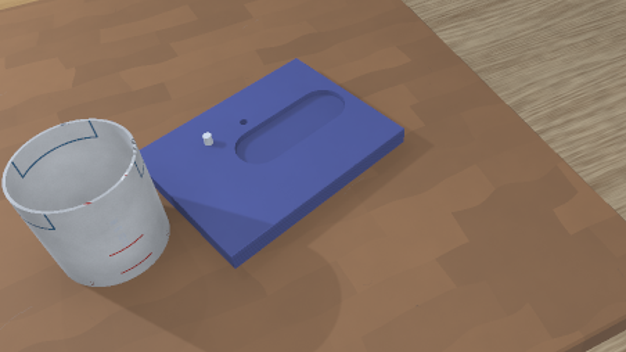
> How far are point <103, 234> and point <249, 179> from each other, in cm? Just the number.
11.9
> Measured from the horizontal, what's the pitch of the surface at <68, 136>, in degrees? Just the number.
90
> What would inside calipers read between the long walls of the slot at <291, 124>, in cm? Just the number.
4.2
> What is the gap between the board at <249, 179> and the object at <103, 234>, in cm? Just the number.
0.8
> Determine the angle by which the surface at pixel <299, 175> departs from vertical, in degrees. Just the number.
90
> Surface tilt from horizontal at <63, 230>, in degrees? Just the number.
90
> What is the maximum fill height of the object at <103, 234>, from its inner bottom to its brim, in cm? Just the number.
8.0
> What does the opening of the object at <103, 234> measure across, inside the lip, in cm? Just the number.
7.9
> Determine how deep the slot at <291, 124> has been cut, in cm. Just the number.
0.6
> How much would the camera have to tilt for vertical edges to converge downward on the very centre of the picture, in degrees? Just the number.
42
